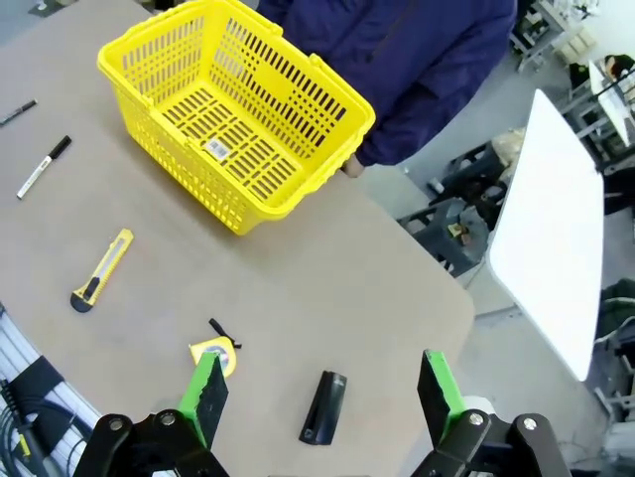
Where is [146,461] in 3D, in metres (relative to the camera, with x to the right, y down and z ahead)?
(-0.046, 0.060, 0.084)

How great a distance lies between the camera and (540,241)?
74.3 cm

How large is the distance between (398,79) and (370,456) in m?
0.69

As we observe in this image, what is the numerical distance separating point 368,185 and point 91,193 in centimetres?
138.7

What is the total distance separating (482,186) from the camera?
1.45 meters

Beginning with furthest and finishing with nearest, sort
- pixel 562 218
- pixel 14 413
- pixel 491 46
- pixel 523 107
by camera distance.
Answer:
pixel 523 107 → pixel 562 218 → pixel 491 46 → pixel 14 413

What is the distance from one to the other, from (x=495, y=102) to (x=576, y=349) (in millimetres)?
2172

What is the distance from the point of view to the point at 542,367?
5.466 ft

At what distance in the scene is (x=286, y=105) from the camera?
1.932 feet

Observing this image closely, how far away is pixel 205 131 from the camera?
61.1 centimetres

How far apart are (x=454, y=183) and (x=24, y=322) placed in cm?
161.5

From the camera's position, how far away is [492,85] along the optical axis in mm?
2339

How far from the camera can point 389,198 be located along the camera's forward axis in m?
1.74

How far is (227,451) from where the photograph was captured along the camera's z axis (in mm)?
465

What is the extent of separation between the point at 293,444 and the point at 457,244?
0.99 m

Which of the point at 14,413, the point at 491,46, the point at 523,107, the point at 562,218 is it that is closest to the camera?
the point at 14,413

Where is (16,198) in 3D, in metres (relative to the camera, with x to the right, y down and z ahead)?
(-0.506, -0.090, 0.479)

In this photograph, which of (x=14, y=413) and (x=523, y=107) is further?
(x=523, y=107)

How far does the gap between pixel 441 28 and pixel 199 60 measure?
0.45m

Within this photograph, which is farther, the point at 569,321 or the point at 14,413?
the point at 569,321

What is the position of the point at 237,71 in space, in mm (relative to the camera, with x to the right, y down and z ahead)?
(-126, -322, 591)

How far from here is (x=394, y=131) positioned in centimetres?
73.6

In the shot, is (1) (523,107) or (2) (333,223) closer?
(2) (333,223)
